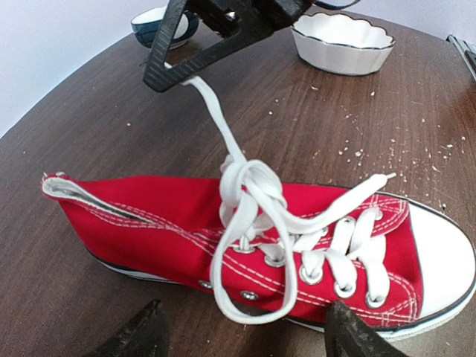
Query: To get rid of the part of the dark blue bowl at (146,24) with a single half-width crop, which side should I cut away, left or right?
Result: left
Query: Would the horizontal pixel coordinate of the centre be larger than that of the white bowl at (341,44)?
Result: no
